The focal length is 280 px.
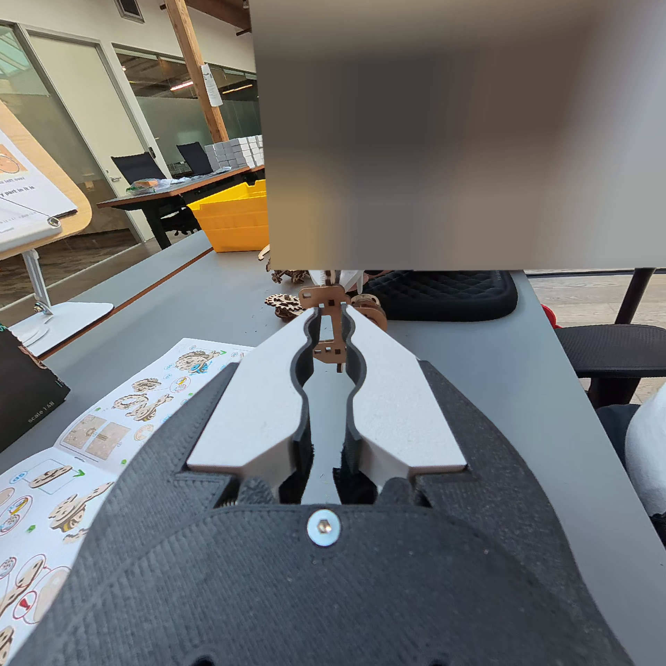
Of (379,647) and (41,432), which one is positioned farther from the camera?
(41,432)

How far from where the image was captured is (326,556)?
0.153ft

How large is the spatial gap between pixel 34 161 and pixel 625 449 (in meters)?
0.770

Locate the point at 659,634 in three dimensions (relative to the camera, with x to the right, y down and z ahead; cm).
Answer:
(12.8, 11.8, 10.9)

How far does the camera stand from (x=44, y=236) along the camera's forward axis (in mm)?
359

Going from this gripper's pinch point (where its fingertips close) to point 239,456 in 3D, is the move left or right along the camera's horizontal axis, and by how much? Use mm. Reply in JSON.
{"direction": "left", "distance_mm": 22}

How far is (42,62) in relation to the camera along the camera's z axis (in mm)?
3145

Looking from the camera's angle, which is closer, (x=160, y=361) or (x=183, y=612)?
(x=183, y=612)

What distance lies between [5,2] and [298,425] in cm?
552.0

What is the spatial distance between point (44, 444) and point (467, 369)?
1.213 ft

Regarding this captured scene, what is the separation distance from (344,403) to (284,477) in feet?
0.501

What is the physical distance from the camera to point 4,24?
114.30 inches

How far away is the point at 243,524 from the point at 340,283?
12.6cm

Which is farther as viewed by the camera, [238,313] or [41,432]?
[238,313]

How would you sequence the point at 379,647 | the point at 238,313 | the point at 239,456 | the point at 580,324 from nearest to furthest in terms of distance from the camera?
1. the point at 379,647
2. the point at 239,456
3. the point at 238,313
4. the point at 580,324

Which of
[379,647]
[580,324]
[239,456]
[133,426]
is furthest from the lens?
[580,324]

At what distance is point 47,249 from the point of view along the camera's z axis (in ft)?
14.346

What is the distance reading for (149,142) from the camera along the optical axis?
4.325m

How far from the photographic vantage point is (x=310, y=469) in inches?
7.35

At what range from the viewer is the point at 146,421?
0.236 metres

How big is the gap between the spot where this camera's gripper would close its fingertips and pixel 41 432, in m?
0.306

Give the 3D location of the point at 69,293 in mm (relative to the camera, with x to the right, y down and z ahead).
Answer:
(-2771, -418, 2939)

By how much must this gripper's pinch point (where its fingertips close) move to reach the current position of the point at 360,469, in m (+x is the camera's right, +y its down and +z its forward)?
(0.008, 0.051, -0.077)

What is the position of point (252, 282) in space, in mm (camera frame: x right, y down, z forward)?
(-130, -82, 452)

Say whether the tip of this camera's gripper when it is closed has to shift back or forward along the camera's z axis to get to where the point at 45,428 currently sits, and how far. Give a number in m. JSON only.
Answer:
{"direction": "forward", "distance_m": 0.107}

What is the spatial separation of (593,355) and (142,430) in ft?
1.692

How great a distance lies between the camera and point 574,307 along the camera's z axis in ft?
4.510
